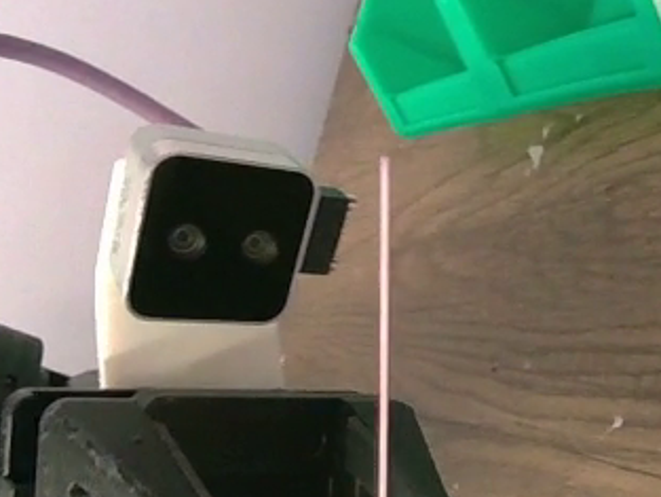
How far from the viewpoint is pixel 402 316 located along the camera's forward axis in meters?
0.511

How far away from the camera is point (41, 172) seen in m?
0.728

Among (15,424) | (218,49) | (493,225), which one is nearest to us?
(15,424)

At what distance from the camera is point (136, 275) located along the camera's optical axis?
0.633 ft

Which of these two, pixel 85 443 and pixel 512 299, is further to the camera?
pixel 512 299

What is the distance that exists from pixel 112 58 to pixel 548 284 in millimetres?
514

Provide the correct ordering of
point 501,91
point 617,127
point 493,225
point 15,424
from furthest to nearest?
point 493,225 → point 501,91 → point 617,127 → point 15,424

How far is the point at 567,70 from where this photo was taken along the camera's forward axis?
359 mm

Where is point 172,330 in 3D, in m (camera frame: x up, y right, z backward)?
(-0.021, -0.039, -0.206)

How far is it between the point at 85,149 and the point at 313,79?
0.769ft

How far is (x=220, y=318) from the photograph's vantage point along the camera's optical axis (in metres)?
0.208

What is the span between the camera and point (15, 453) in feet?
0.624

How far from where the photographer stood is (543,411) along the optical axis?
360mm

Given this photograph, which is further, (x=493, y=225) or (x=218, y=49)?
(x=218, y=49)

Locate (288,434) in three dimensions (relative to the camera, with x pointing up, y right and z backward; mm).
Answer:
(-47, -10, -206)

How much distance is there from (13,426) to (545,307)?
26.1 cm

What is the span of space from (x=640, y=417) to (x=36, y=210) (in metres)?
0.565

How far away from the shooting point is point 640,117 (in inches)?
14.29

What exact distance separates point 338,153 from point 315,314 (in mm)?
147

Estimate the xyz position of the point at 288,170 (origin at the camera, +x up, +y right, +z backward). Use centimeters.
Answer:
(1.8, -1.0, -19.9)

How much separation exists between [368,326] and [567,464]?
0.230 metres

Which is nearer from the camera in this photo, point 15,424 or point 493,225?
point 15,424

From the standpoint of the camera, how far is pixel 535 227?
16.19 inches
